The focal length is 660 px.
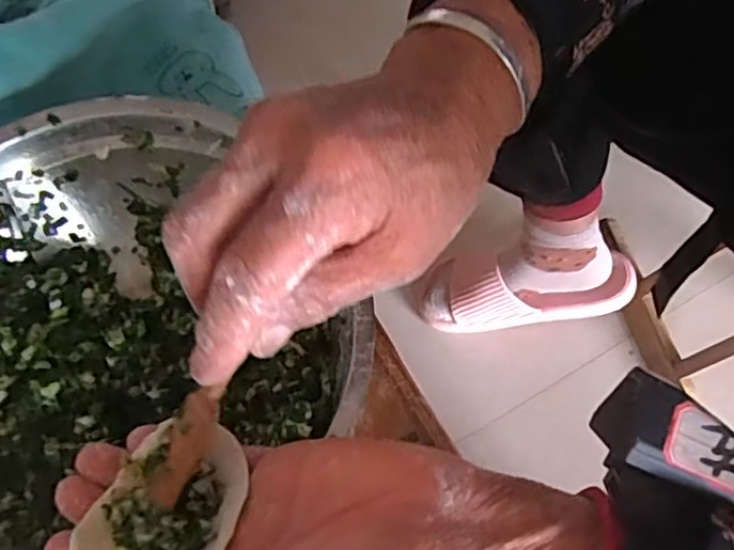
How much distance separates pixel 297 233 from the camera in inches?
7.84

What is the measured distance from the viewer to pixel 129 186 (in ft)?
1.26

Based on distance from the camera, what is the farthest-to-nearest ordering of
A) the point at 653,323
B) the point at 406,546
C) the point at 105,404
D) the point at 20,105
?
the point at 653,323
the point at 20,105
the point at 105,404
the point at 406,546

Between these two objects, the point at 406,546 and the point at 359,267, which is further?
the point at 359,267

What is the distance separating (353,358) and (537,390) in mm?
534

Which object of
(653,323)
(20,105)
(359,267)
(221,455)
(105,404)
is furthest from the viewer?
(653,323)

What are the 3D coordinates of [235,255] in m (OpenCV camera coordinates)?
(-0.038, -0.005, 0.204)

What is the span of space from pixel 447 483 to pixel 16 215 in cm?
28.9

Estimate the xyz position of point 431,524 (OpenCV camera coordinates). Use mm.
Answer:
(19, 75, 189)

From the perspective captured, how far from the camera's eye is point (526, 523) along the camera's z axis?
193 mm

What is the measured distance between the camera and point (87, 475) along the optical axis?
259mm

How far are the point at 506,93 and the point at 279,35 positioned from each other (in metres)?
0.81

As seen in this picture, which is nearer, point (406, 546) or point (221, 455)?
point (406, 546)

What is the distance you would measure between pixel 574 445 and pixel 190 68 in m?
0.59

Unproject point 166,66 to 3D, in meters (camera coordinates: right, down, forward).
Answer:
(-0.116, -0.121, 0.424)

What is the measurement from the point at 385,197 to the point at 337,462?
0.09 m

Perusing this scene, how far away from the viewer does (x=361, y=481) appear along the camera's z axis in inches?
8.35

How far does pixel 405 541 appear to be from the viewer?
0.18m

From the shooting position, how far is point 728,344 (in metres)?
0.68

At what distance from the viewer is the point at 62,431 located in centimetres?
34.3

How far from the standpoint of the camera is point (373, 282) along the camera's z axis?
227 millimetres

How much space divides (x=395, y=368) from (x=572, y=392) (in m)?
0.48

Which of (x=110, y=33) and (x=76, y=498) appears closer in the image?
(x=76, y=498)
